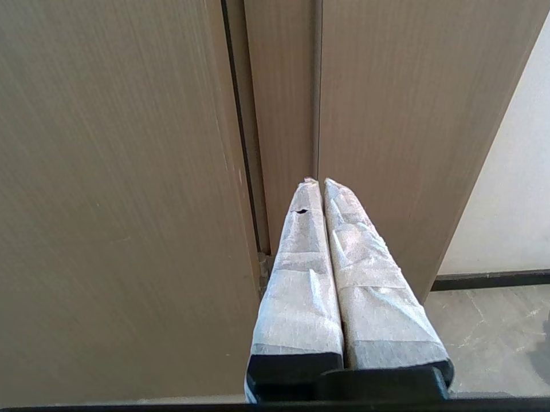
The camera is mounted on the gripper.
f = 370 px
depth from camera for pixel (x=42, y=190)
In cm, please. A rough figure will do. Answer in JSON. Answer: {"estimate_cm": 33}
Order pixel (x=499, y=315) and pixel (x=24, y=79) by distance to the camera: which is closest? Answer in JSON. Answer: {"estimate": "pixel (x=24, y=79)"}
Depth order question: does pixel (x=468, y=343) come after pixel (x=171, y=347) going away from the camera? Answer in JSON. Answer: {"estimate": true}
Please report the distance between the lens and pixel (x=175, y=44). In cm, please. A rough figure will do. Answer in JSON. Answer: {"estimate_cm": 25}
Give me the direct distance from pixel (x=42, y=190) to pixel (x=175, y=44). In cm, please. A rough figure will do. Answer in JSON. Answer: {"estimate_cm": 19}
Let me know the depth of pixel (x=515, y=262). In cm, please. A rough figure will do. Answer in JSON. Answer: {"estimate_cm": 80}
